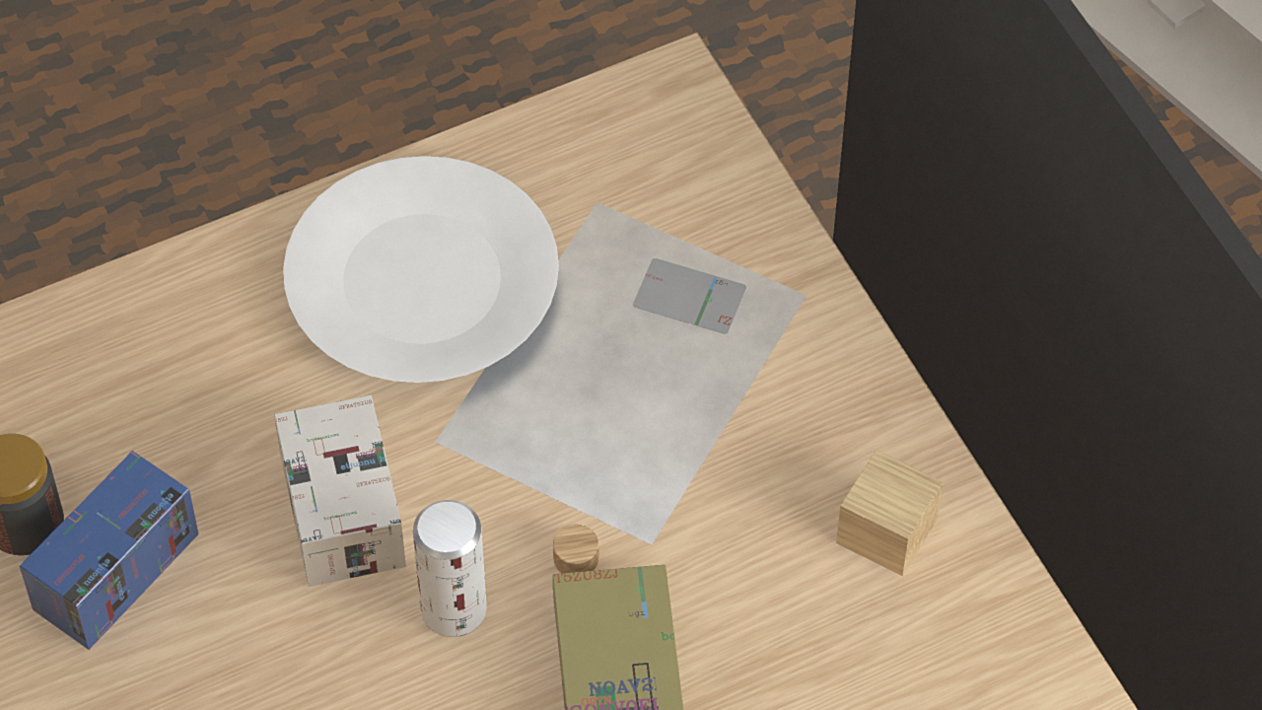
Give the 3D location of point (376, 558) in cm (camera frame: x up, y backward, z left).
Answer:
(-16.4, -265.8, 20.5)

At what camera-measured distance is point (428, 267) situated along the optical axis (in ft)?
9.31

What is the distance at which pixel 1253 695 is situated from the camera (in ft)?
9.33

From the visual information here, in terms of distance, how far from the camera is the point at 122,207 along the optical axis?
11.879ft

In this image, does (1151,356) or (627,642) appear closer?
(627,642)

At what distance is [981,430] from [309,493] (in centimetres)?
83.7

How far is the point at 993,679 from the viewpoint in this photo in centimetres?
262.7

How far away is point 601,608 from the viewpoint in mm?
2619

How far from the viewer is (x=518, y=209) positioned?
9.373 feet

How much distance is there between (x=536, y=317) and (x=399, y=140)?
922 mm

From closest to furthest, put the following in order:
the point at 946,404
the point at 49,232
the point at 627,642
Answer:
the point at 627,642 < the point at 946,404 < the point at 49,232

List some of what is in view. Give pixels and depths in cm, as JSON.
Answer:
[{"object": "box", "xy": [109, 549], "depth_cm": 260.5}]

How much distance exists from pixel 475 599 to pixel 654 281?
37.1 cm

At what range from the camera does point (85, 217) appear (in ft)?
11.86

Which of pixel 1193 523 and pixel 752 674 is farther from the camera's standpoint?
pixel 1193 523

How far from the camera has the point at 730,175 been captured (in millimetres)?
2899

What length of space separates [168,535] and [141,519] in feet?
0.12

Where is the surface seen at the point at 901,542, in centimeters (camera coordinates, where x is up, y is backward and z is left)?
(-15.0, -263.8, -21.6)
